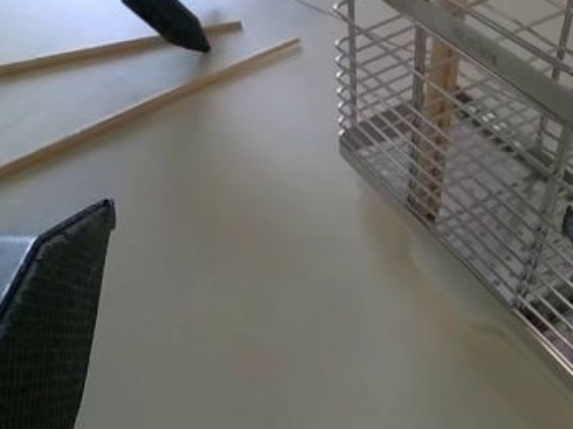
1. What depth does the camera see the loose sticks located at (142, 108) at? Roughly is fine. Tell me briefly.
43 centimetres from the camera.
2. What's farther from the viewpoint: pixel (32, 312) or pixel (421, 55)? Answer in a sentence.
Pixel (421, 55), it's more distant.
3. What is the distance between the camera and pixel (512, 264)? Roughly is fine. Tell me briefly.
Around 31 centimetres.
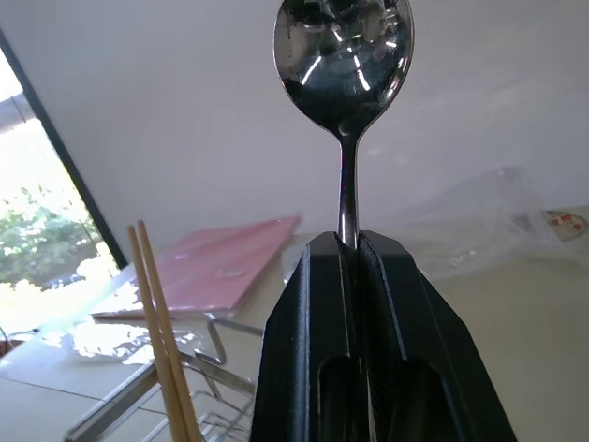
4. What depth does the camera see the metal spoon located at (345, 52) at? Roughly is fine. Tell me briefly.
11 centimetres from the camera.
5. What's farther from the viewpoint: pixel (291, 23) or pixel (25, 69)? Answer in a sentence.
Pixel (25, 69), it's more distant.
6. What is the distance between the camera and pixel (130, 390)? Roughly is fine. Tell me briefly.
Around 22 centimetres.
